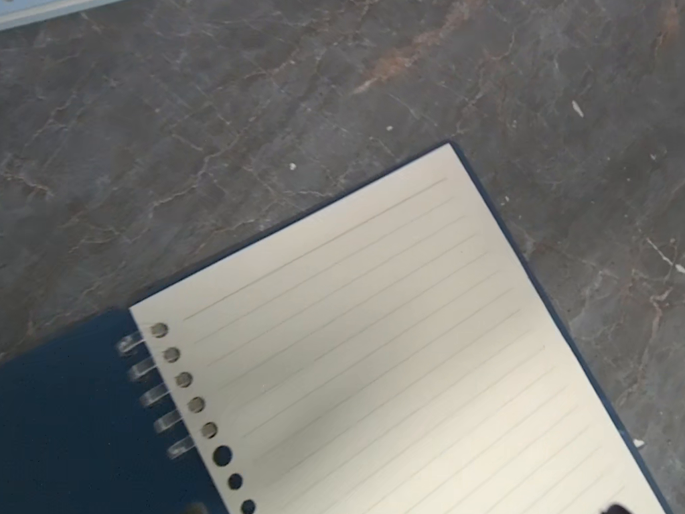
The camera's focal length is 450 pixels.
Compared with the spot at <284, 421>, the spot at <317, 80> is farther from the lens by 3.4 centimeters.
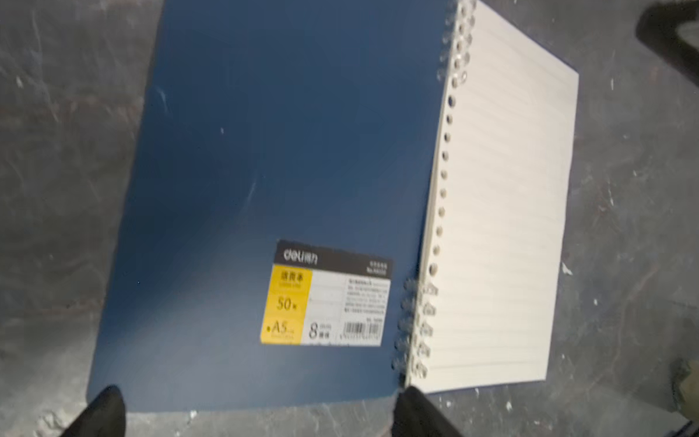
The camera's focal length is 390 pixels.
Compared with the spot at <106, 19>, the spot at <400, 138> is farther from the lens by 9.7 centimeters.
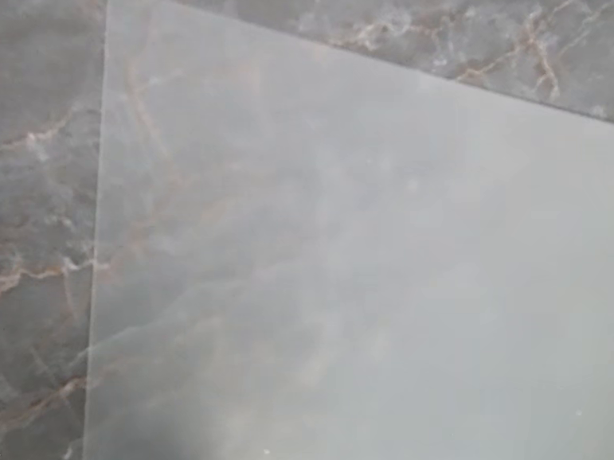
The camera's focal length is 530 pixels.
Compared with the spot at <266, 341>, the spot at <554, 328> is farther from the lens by 5.2 centimeters.
